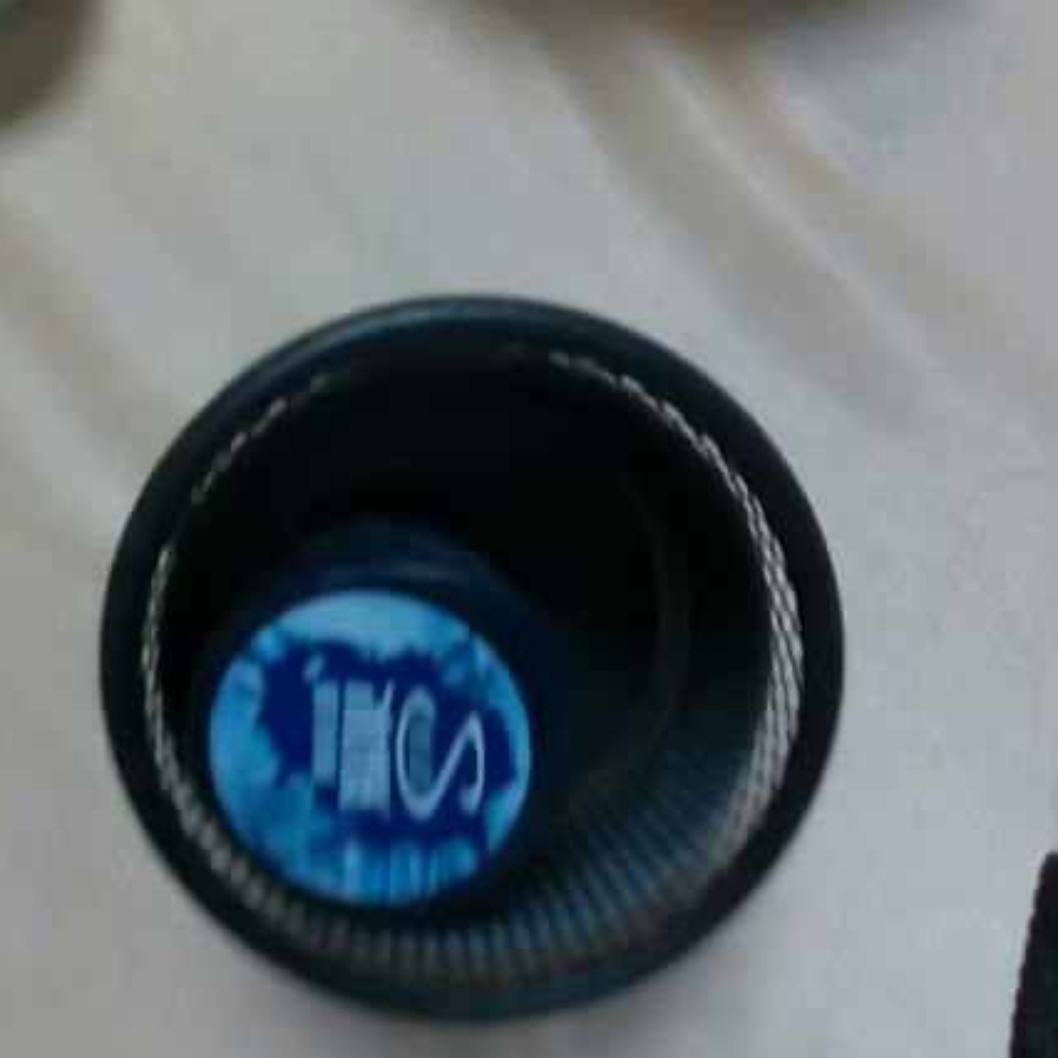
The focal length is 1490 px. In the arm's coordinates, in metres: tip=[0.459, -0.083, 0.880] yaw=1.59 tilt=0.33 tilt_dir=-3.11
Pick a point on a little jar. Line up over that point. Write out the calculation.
Little jar: at (366, 743)
Going straight down, the gripper lands at: (422, 817)
Offset right in the image: about -0.007 m
Offset up in the image: about 0.009 m
Image right, in the arm's axes = (cos(yaw), sin(yaw)) = (cos(1.59), sin(1.59)) = (-0.019, 1.000)
Image up, in the arm's axes = (-sin(yaw), cos(yaw)) = (-1.000, -0.019)
Move = offset right * image right + offset up * image up = -0.007 * (-0.019, 1.000) + 0.009 * (-1.000, -0.019) = (-0.009, -0.007) m
New position = tip + move = (0.459, -0.083) + (-0.009, -0.007) = (0.450, -0.090) m
Length of the move = sqrt((-0.009)^2 + (-0.007)^2) = 0.011 m
Already lined up (within 0.02 m)? 0.011 < 0.02, so yes
